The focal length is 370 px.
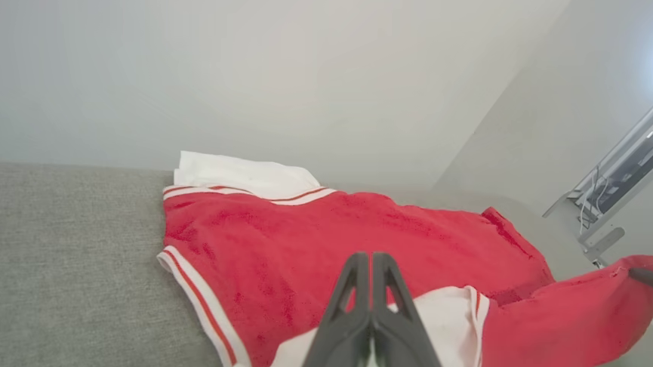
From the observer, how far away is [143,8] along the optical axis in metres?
0.350

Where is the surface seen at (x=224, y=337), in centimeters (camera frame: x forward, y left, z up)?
(21.0, 5.7, -8.6)

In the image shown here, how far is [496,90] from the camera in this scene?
0.659 metres

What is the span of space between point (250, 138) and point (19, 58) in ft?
0.758

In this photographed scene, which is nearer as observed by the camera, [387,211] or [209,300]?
[209,300]

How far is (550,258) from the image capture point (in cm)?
45.9

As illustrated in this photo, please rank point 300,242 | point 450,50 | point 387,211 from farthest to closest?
point 450,50 → point 387,211 → point 300,242

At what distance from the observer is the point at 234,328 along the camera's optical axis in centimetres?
21.6

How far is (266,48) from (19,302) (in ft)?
1.055

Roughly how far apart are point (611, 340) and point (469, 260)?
158mm

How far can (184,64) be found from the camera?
400mm

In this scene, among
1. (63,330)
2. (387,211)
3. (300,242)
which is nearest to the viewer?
(63,330)

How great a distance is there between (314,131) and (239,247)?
11.86 inches

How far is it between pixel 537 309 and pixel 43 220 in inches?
14.02

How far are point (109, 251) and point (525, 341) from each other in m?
0.295

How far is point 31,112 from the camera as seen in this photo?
0.364m

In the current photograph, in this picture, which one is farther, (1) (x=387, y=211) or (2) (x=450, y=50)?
(2) (x=450, y=50)

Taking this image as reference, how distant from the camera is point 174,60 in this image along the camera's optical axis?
39.2 cm

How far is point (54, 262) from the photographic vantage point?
0.742ft

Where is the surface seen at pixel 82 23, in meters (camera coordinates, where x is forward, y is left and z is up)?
(0.338, 0.205, 0.135)

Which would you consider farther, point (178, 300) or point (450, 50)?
point (450, 50)

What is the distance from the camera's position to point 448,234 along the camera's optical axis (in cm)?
39.1

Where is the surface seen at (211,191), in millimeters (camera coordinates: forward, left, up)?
(311, 91, -7)
